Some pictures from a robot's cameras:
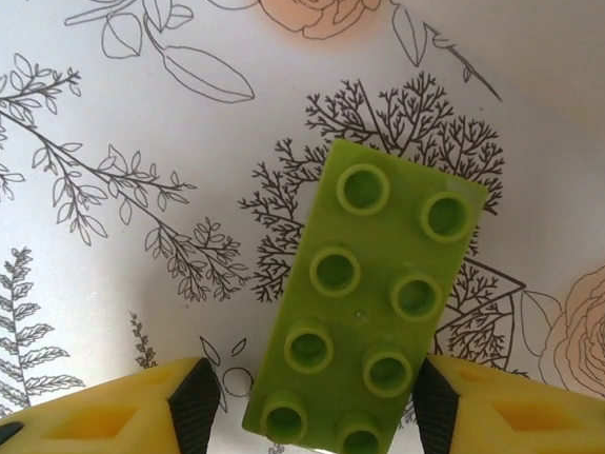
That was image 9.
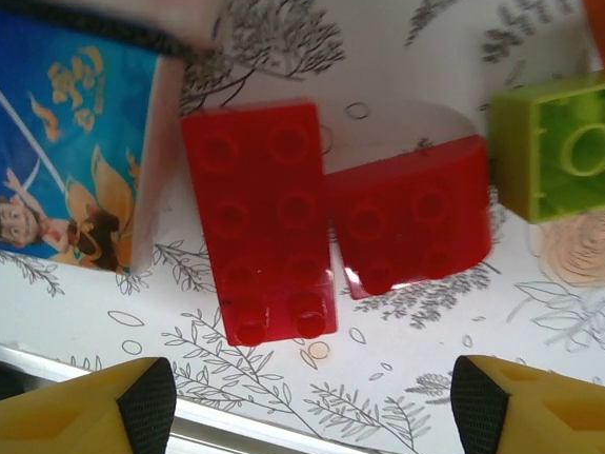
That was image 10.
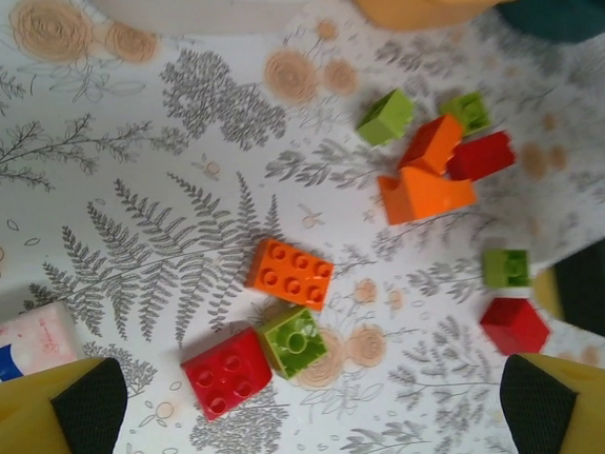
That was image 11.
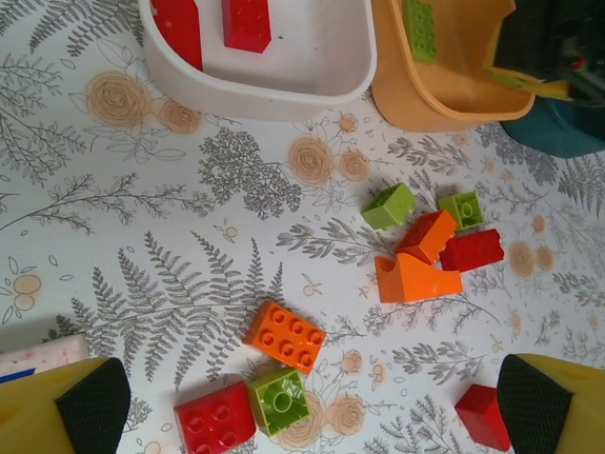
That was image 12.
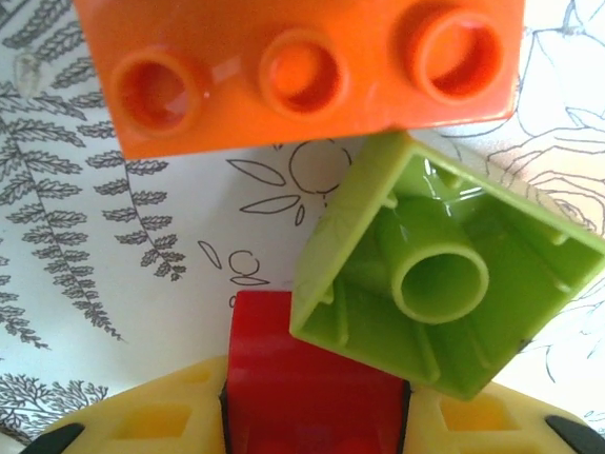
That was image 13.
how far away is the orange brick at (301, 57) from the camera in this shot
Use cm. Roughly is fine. 4 centimetres
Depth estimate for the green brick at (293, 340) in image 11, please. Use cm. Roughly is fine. 25 centimetres
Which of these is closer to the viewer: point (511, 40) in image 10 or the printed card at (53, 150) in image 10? The printed card at (53, 150) in image 10
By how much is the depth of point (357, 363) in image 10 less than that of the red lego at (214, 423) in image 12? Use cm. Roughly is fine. 10 centimetres
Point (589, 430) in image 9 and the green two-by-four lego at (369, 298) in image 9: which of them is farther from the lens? The green two-by-four lego at (369, 298) in image 9
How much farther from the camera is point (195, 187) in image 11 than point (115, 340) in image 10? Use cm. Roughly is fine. 12 centimetres
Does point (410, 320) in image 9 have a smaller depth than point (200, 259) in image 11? Yep
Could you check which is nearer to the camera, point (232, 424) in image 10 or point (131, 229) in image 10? Point (131, 229) in image 10
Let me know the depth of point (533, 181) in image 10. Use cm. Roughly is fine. 10 centimetres
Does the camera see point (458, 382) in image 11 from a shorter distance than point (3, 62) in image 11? Nope
